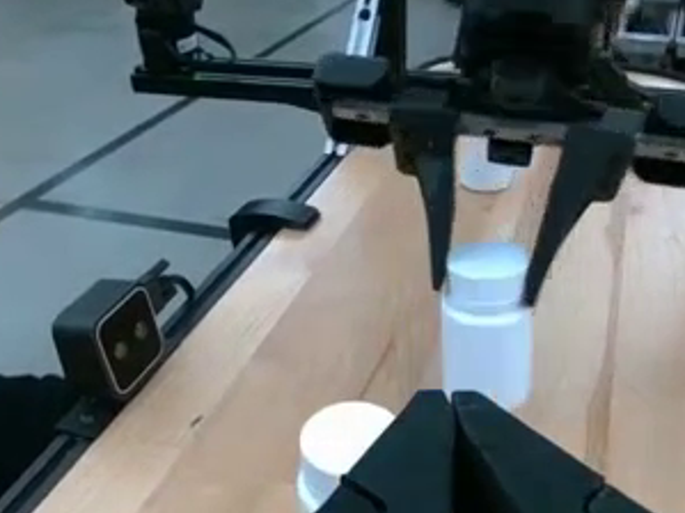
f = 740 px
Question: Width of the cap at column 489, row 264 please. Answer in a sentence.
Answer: The physical width of the cap at column 489, row 264 comes out to 30mm.

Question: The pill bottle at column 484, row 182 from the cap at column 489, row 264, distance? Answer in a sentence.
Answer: The actual distance between the pill bottle at column 484, row 182 and the cap at column 489, row 264 is close to 256mm.

